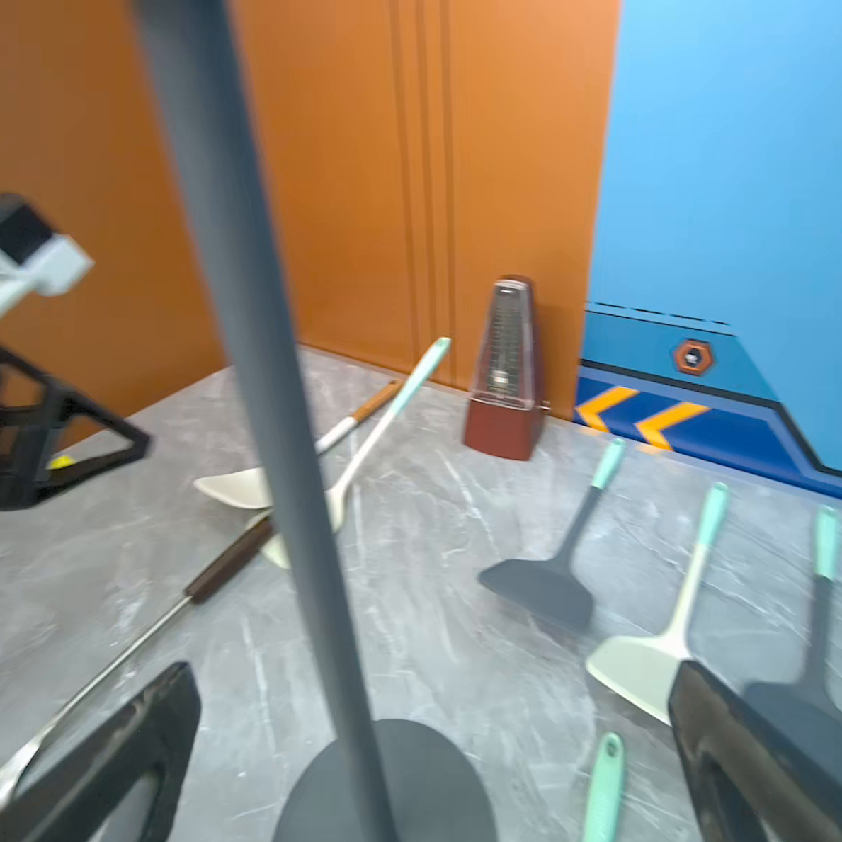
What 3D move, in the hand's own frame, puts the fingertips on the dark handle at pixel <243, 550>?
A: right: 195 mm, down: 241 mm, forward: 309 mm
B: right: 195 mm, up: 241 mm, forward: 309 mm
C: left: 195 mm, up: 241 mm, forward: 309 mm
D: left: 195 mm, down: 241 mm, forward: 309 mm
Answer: D
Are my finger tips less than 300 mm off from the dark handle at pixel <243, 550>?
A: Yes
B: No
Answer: B
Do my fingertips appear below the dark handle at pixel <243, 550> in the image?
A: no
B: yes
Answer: B
